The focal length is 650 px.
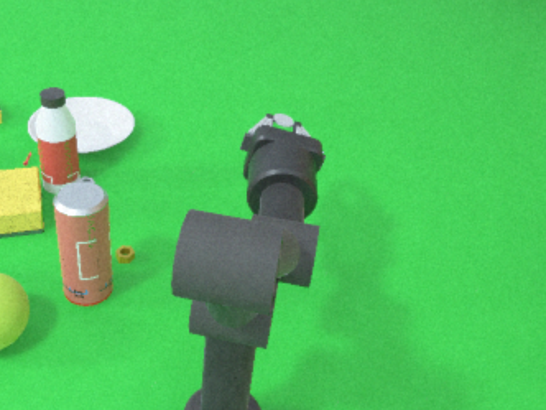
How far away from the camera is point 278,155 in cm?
61.6

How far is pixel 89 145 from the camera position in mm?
918

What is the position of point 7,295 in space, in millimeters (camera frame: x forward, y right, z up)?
(609, -253, -86)

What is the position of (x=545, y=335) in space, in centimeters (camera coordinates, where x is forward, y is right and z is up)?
(74.2, 29.4, -14.0)

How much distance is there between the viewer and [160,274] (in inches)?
29.29

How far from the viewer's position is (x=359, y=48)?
127.6 cm

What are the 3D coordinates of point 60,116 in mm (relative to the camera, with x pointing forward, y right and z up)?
(772, -260, 108)

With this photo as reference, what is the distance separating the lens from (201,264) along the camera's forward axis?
365 mm

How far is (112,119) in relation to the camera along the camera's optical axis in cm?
96.8

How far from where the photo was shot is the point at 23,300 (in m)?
0.625

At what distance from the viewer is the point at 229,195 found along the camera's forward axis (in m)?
0.871

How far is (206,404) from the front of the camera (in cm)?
54.5

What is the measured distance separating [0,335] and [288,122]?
36.9 cm
